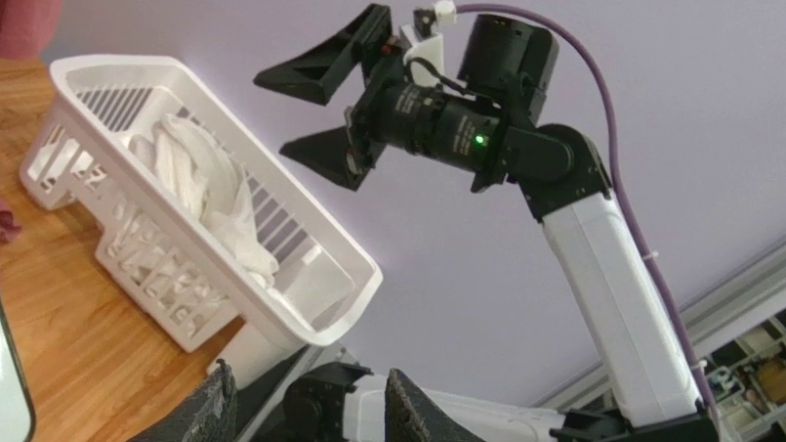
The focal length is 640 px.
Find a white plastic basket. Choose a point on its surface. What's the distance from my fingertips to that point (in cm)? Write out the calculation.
Where the fingertips would meet: pixel (309, 380), depth ≈ 14.9 cm
White plastic basket: pixel (119, 91), depth ≈ 80.2 cm
Ahead = object depth - fingertip depth = 80.2 - 14.9 = 65.3 cm
Right of the fingertips ≈ -24.4 cm
Down from the fingertips ≈ -28.2 cm
Straight-line distance = √(ahead² + right² + down²) = √(65.3² + (-24.4)² + (-28.2)²) = 75.2 cm
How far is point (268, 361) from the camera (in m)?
0.682
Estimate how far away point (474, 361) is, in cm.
90.5
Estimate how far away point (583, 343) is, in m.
0.851
